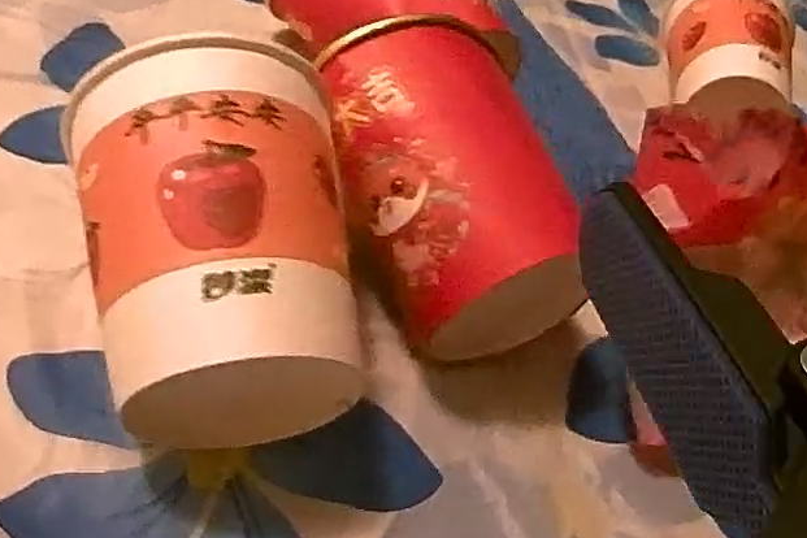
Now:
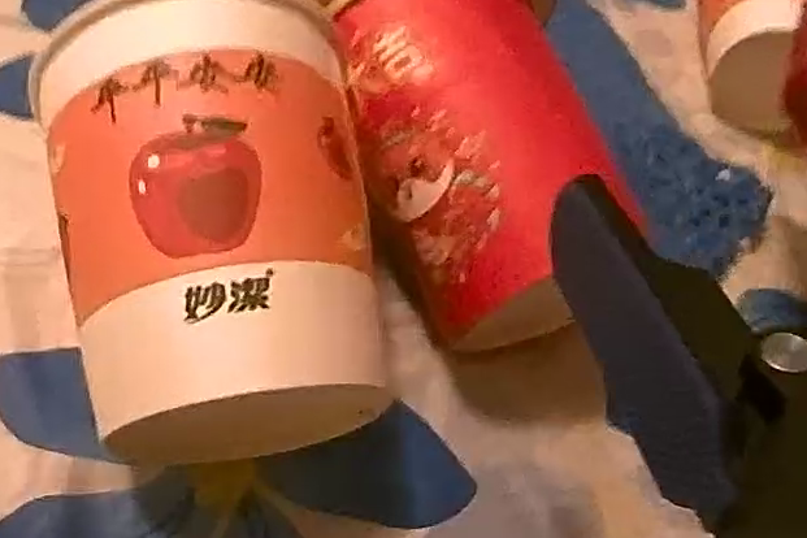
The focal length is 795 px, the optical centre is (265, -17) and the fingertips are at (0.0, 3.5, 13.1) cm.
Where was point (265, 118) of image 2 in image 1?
[270, 147]
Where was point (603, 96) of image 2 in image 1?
[571, 143]
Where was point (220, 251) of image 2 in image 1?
[232, 246]
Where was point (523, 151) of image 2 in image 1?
[491, 175]
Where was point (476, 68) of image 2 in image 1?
[450, 107]
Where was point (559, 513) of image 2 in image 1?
[518, 505]
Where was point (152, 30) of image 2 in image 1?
[173, 74]
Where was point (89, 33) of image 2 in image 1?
[115, 77]
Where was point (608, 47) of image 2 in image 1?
[579, 100]
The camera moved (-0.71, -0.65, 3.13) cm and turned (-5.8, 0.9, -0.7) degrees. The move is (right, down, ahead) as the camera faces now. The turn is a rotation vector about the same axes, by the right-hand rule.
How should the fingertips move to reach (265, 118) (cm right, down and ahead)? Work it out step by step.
Same point in image 1: (270, 147)
Lens distortion: small
Without the rotation = (270, 147) rotated by (5.8, -0.9, 0.7) degrees = (256, 65)
Parallax in y = 65 - 118 = -53 px
Pixels from centre = 65 - (-17) = 82 px
Depth = (focal length * move down - pixels from centre * move ahead) / parallax = (795 * (-0.65) - 82 * 3.13) / (-53) = (-516.75 - 256.66) / (-53) = -773.41 / (-53) = 14.6 cm
Right of the camera = (x - centre x) * depth / focal length = (265 - 265) * 14.6 / 795 = 0.0 cm
Down from the camera = (y - centre y) * depth / focal length = (118 - (-17)) * 14.6 / 795 = 2.5 cm
Offset = (right, down, depth) - fingertips = (0.0, 2.5, 14.6) - (0.0, 3.5, 13.1) = (0.0, -1.0, 1.5) cm
Between the fingers? no
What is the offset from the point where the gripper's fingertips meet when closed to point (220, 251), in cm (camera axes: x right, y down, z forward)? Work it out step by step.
Same point in image 1: (232, 246)
Lens distortion: small
Without the rotation = (232, 246) rotated by (5.8, -0.9, 0.7) degrees = (218, 159)
Parallax in y = 159 - 251 = -92 px
Pixels from centre = 159 - (-17) = 176 px
Depth = (focal length * move down - pixels from centre * move ahead) / parallax = (795 * (-0.65) - 176 * 3.13) / (-92) = (-516.75 - 550.88) / (-92) = -1067.63 / (-92) = 11.6 cm
Right of the camera ~ -0.7 cm
Down from the camera ~ 4.1 cm
Offset = (right, down, depth) - fingertips = (-0.7, 4.1, 11.6) - (0.0, 3.5, 13.1) = (-0.7, 0.6, -1.5) cm
Between the fingers? yes
